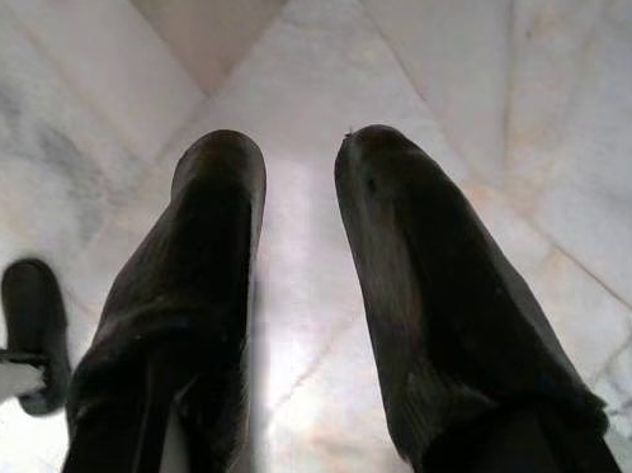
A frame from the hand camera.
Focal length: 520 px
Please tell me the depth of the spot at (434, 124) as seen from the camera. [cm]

64.6 cm.

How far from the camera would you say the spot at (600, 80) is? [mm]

Depth: 673 mm.

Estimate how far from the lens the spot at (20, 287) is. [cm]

Somewhere near 58.2 cm.

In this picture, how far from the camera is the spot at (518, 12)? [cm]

Around 65.1 cm.

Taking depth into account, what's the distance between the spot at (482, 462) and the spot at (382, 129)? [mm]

The distance is about 62 mm.

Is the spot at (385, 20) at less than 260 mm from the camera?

No.

